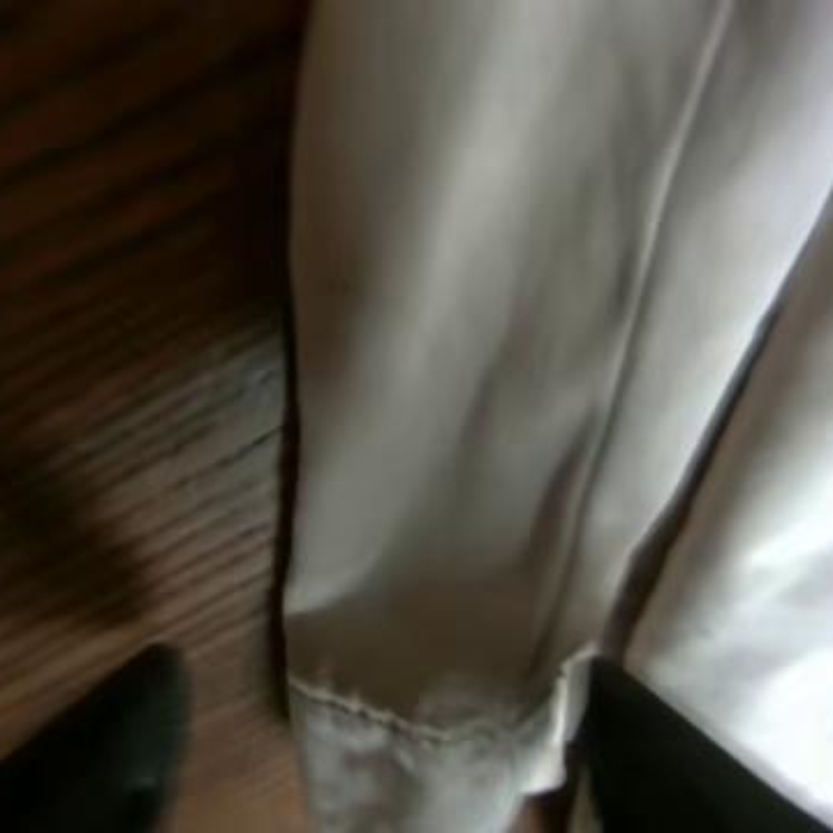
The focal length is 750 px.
Q1. how far is the grey garment near (609,174) off the gripper centerline, left or right? Reply in plain English.
A1. 2.4 centimeters to the right.

Q2. Using the camera on the wrist, should the hand be nudged up or down to point right at the grey garment near (609,174)? Reply in plain English.
A2. That's a move up.

Q3. How far must the end effector move forward until its tips are level with the grey garment near (609,174)? Reply in plain English.
A3. I'd say 0.9 centimeters.

